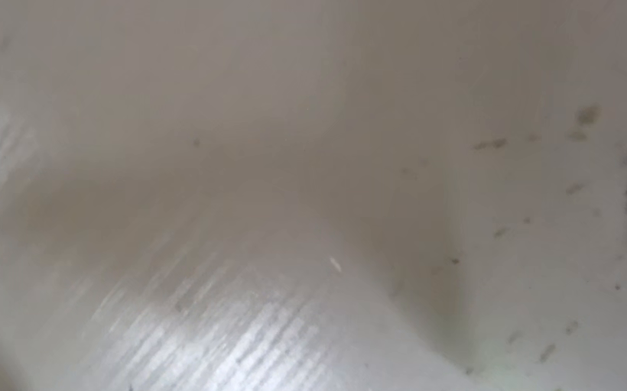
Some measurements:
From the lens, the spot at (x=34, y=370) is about 89 millimeters away.
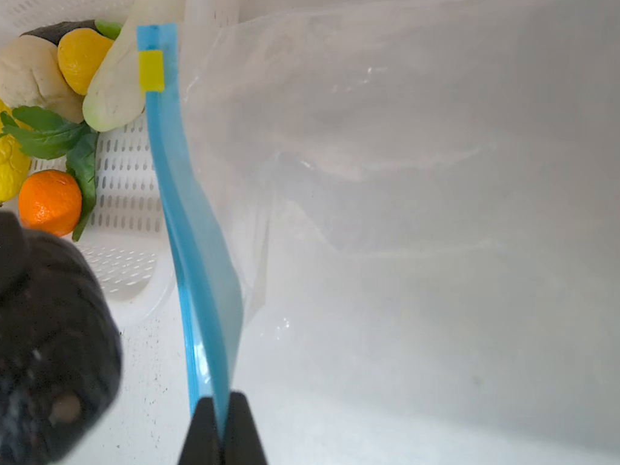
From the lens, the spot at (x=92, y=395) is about 101 millimeters away.
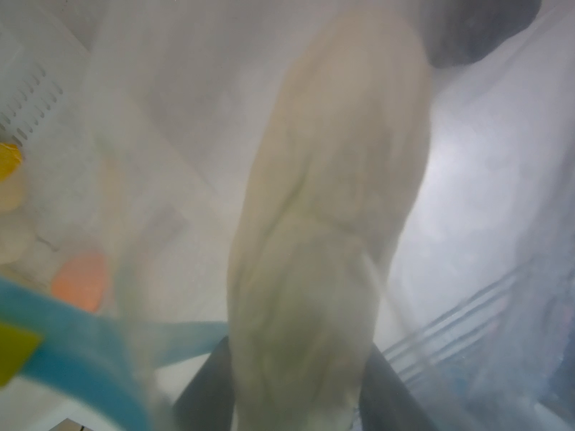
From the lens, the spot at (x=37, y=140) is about 234 millimeters away.
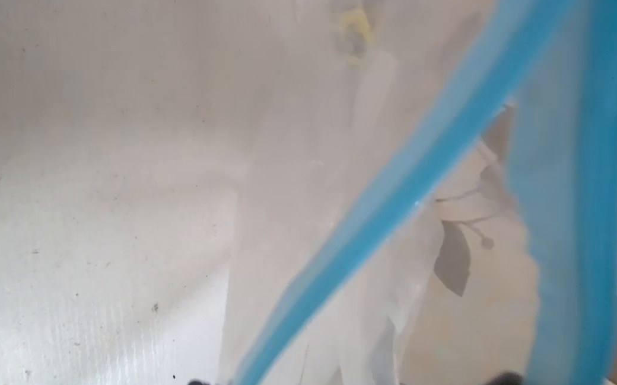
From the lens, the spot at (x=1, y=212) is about 129 millimeters away.
